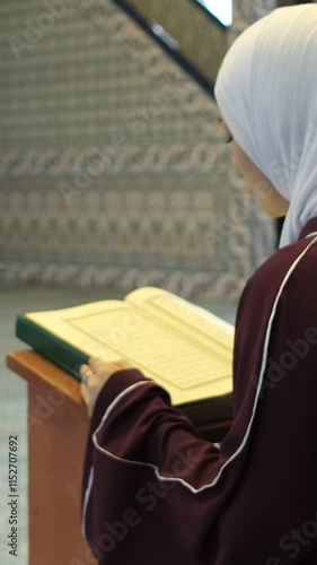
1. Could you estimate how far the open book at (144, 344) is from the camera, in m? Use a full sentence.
The open book at (144, 344) has a depth from the camera of 1.881 m.
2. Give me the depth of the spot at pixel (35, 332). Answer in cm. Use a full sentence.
Measured from the camera, the spot at pixel (35, 332) is 187.8 cm away.
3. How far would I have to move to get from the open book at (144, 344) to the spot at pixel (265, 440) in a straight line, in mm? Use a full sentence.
The Euclidean distance from the open book at (144, 344) to the spot at pixel (265, 440) measures 441 mm.
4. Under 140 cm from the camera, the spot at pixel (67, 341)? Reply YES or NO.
NO
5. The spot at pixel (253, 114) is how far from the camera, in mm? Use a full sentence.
Measured from the camera, the spot at pixel (253, 114) is 1666 mm away.
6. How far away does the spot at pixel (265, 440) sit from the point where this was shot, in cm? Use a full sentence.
The distance from the camera to the spot at pixel (265, 440) is 147.4 cm.
